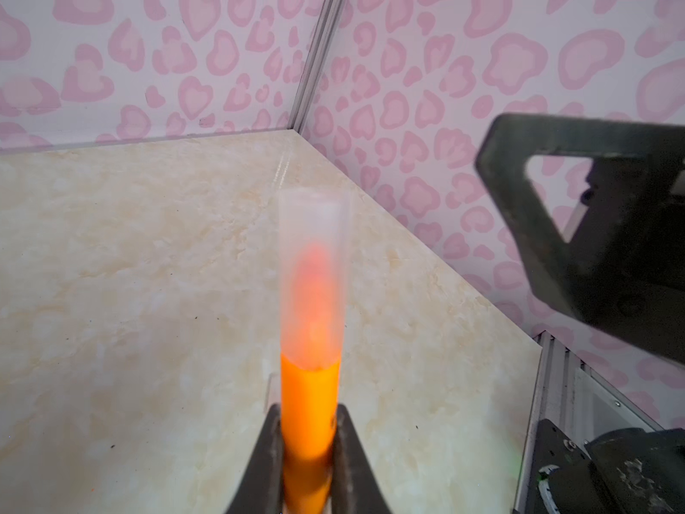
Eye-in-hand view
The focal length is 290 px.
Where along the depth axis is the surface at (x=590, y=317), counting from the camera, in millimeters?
The camera is 119 millimeters from the surface at (x=590, y=317).
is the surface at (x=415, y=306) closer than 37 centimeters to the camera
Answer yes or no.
No
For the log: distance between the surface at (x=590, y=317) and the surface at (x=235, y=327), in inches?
Approximately 12.0 inches.
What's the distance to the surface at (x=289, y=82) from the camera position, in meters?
About 0.687 meters.
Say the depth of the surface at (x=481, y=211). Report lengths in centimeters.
The depth is 62.4 centimeters.
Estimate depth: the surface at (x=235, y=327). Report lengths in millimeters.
The camera is 326 millimeters from the surface at (x=235, y=327).
